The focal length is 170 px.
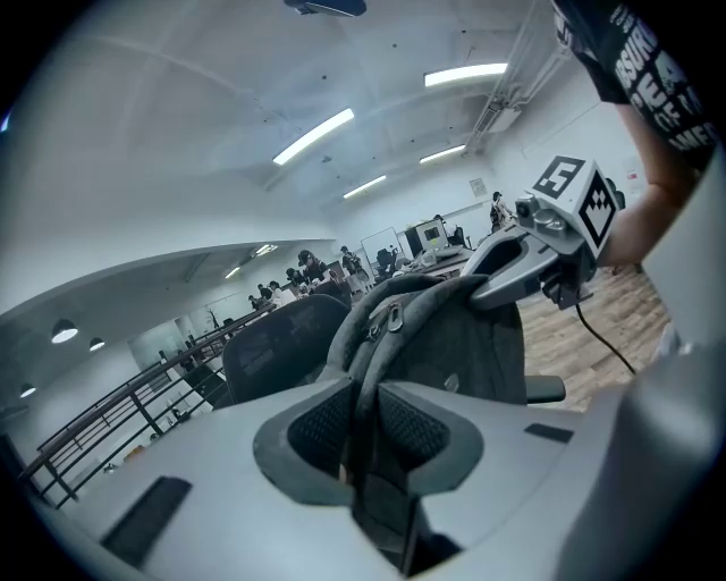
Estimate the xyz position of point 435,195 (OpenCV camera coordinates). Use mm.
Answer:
(2210, -2955, 4612)

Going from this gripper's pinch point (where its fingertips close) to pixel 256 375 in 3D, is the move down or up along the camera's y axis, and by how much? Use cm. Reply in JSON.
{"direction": "down", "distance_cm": 11.2}

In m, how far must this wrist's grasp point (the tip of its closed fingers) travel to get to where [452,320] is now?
0.08

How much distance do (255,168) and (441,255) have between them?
3.50m

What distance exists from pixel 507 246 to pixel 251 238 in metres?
3.49

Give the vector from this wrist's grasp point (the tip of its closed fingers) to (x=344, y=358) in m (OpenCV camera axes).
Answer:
(-0.020, -0.009, 0.000)

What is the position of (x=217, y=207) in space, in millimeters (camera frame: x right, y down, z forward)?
(-2342, -1374, 2099)

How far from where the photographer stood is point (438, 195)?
15.067 feet

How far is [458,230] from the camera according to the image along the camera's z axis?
3.15m

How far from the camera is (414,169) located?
14.857 feet

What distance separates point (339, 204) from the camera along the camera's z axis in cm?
515.9

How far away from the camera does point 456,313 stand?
13.7 centimetres

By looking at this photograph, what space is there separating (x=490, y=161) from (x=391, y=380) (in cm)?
709.0

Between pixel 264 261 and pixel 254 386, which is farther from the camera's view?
pixel 264 261

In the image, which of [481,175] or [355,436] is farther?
[481,175]

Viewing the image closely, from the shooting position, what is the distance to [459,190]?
4433mm

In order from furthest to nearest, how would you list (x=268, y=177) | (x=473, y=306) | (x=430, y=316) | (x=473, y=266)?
(x=268, y=177), (x=473, y=266), (x=473, y=306), (x=430, y=316)

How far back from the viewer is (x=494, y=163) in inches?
152.93

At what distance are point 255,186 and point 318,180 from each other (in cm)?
153.7

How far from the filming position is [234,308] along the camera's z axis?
4.77 metres

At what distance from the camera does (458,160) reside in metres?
4.21

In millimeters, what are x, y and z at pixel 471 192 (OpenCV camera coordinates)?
(3387, -3121, 4379)

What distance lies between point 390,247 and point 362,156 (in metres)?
2.69

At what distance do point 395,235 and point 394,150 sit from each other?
2398 mm

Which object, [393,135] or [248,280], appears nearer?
[393,135]

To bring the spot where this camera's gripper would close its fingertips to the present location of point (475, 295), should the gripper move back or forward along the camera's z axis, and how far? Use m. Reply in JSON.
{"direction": "forward", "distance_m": 0.036}

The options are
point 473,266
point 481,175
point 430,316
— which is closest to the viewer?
point 430,316
